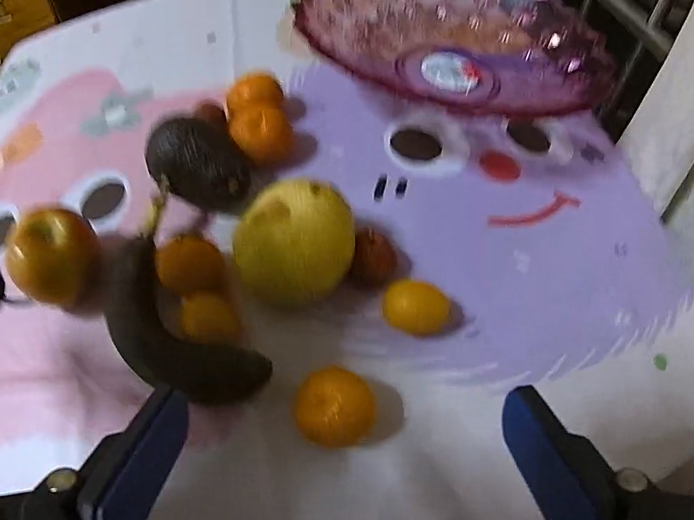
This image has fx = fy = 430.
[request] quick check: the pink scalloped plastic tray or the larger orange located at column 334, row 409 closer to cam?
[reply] the larger orange
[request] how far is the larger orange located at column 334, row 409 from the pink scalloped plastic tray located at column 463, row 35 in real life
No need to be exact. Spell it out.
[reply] fifteen inches
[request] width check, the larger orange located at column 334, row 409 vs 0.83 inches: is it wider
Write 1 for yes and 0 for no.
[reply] 1
